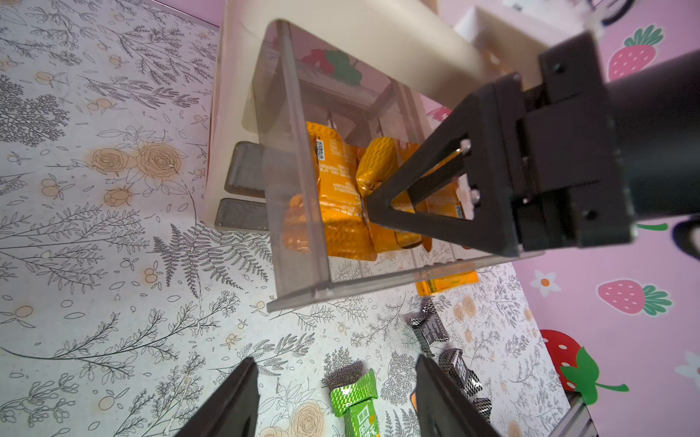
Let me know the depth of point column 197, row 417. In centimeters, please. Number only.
6.9

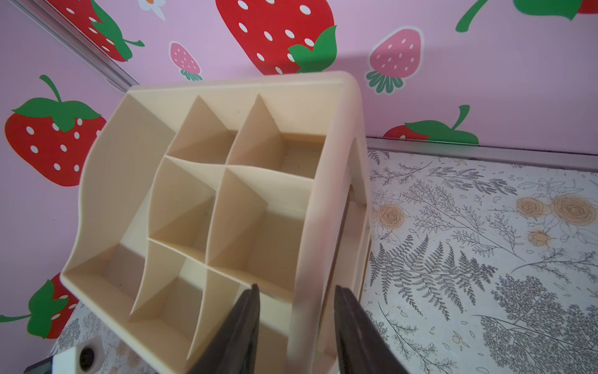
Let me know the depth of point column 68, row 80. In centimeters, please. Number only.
47.5

